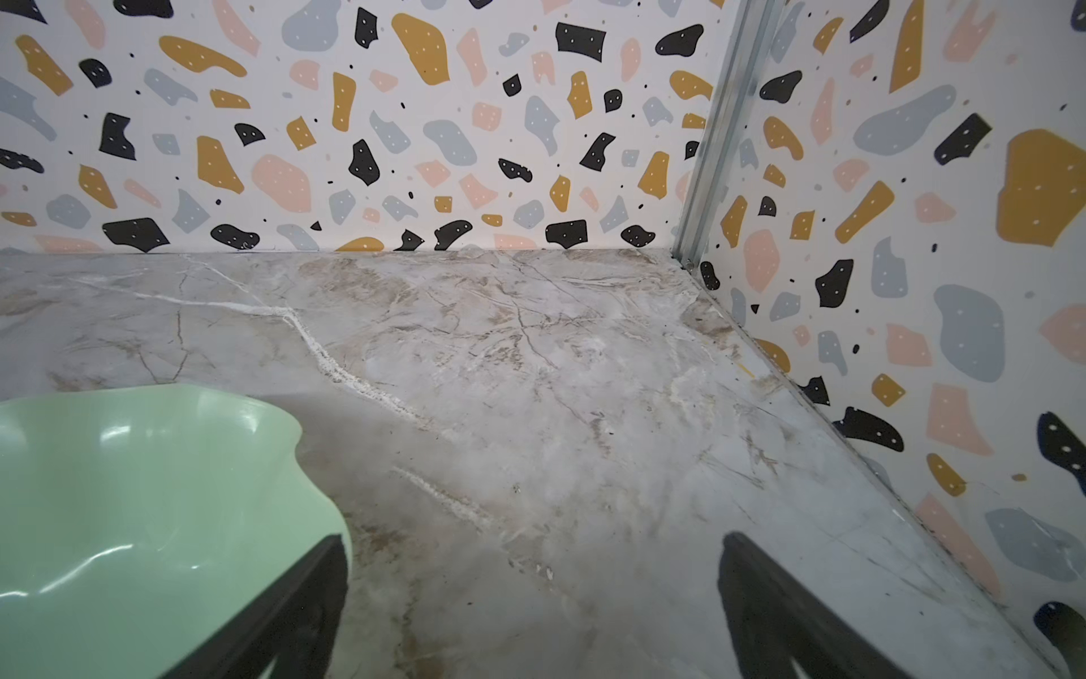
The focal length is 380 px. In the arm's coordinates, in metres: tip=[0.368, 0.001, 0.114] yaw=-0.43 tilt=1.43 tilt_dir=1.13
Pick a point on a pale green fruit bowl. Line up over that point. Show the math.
Pale green fruit bowl: pixel (164, 505)
Going straight down, the gripper lands: below the picture
Offset right in the picture ~ -0.168 m
Offset up in the picture ~ 0.056 m
Picture right, in the arm's axes = (cos(yaw), sin(yaw)) = (cos(-0.43), sin(-0.43)) = (0.909, -0.417)
Picture up, in the arm's axes = (-sin(yaw), cos(yaw)) = (0.417, 0.909)
Move = offset right * picture right + offset up * picture up = -0.168 * (0.909, -0.417) + 0.056 * (0.417, 0.909) = (-0.129, 0.121) m
Target = tip + move = (0.368, 0.001) + (-0.129, 0.121) = (0.239, 0.122) m
Distance to move = sqrt((-0.129)**2 + 0.121**2) = 0.177 m
Already lined up (within 0.02 m)? 0.177 >= 0.02, so no
